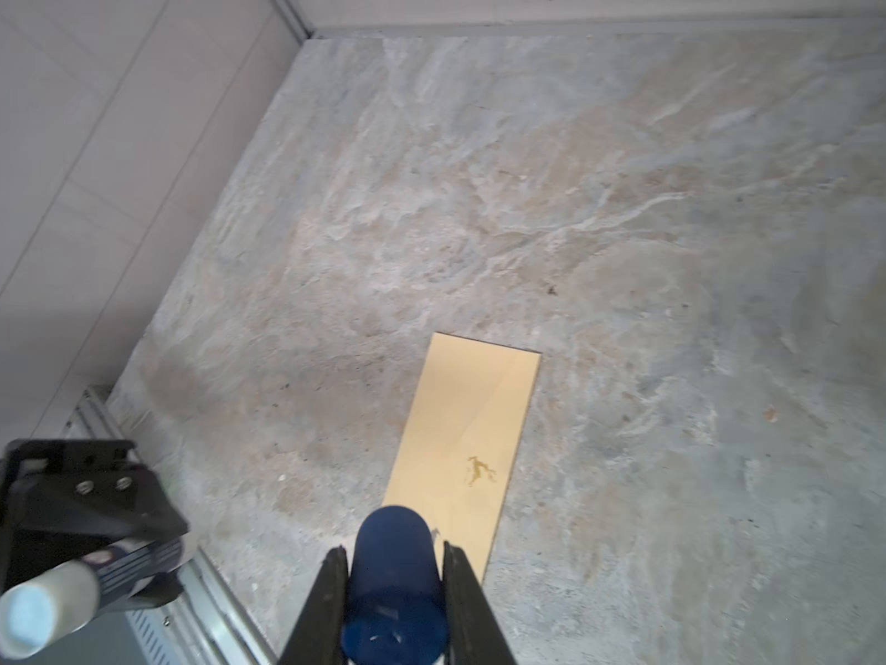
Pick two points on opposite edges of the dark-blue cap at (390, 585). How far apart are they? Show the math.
Physical size ≈ 2.0 cm
Edge pixels: (348, 585), (443, 585)
Size in pixels = 443 - 348 = 95 px
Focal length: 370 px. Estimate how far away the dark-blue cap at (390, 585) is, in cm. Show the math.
Depth = focal length · physical size / size in pixels = 370 · 2.0 / 95 = 7.8 cm
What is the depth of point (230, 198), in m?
0.65
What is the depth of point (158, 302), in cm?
72.0
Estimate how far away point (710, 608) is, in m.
0.25
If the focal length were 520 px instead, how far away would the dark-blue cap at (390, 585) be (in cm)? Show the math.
Depth = focal length · physical size / size in pixels = 520 · 2.0 / 95 = 10.9 cm
